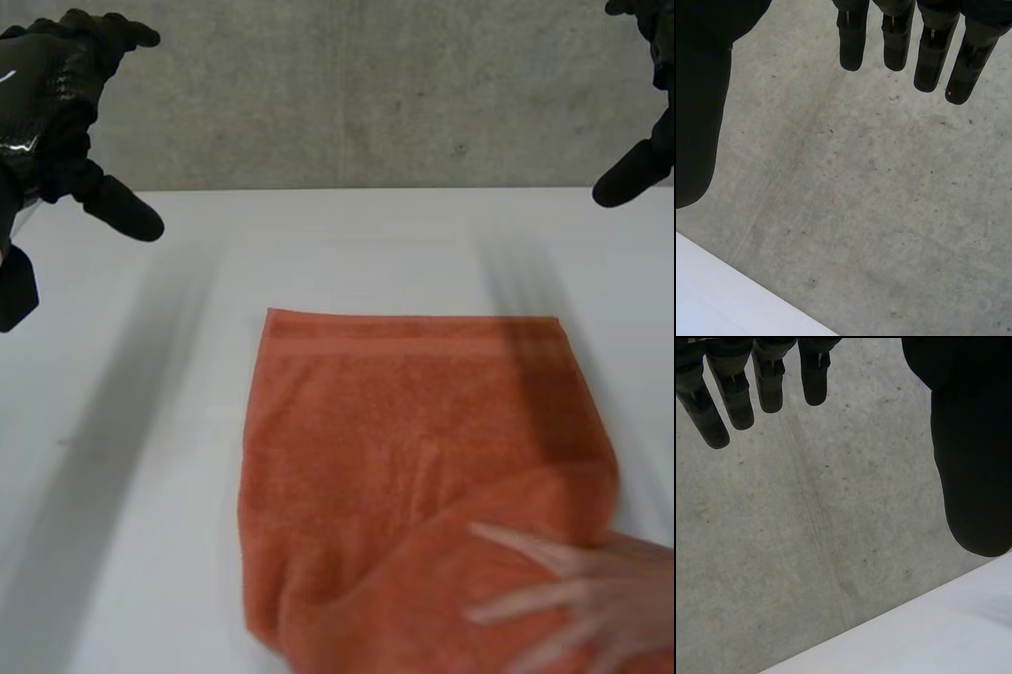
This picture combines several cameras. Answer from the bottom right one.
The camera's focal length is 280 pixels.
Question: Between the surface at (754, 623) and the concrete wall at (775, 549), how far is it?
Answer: Roughly 7.2 inches.

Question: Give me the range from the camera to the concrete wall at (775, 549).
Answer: Roughly 26.2 inches.

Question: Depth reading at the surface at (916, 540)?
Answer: Roughly 31.8 inches.

